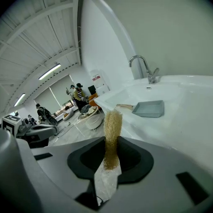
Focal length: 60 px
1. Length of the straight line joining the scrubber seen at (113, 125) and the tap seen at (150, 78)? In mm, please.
507 mm.
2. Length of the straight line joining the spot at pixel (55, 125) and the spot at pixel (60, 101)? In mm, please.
1710 mm.
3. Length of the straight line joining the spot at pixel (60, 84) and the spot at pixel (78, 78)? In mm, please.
1238 mm.
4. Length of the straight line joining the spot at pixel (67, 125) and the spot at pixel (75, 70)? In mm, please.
3389 mm.
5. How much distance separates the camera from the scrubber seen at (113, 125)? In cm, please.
10.6 cm.
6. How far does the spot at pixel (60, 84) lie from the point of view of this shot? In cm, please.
363.3 cm.
